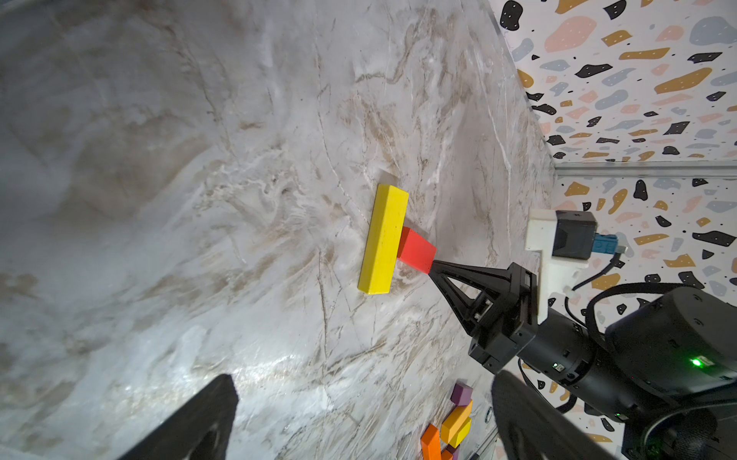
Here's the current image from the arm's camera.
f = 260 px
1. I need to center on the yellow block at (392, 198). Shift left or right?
With respect to the fingers, the yellow block at (392, 198) is located on the right.
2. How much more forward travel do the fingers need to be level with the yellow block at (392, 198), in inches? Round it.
Moving straight along its axis, the tool tip reaches the level of the yellow block at (392, 198) after 6 in.
